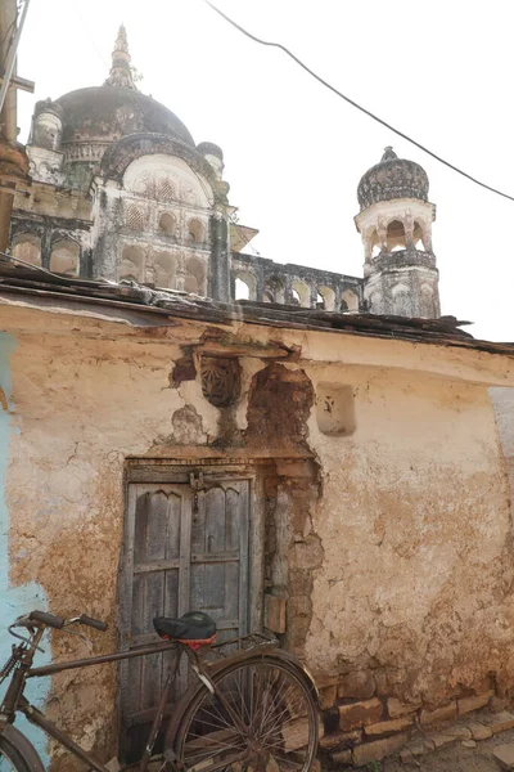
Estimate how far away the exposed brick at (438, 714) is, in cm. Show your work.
Endpoints: (419, 720), (457, 708)
Real size ~ 29.3 cm
Apparent size = sqrt((457 - 419)**2 + (720 - 708)**2) = 40 px
Focal length ~ 510 px
Distance = focal length * real size / apparent size = 510 * 29.3 / 40 = 373.6 cm
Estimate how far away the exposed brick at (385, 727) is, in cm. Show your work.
Endpoints: (363, 732), (413, 721)
Real size ~ 35.5 cm
Apparent size = sqrt((413 - 363)**2 + (732 - 721)**2) = 51 px
Distance = focal length * real size / apparent size = 510 * 35.5 / 51 = 355.0 cm
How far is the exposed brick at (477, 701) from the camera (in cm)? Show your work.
Endpoints: (457, 708), (493, 696)
Real size ~ 29.5 cm
Apparent size = sqrt((493 - 457)**2 + (708 - 696)**2) = 38 px
Distance = focal length * real size / apparent size = 510 * 29.5 / 38 = 395.9 cm
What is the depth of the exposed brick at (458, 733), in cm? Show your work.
Endpoints: (448, 733), (470, 733)
Real size ~ 16.1 cm
Apparent size = 470 - 448 = 22 px
Distance = focal length * real size / apparent size = 510 * 16.1 / 22 = 373.2 cm
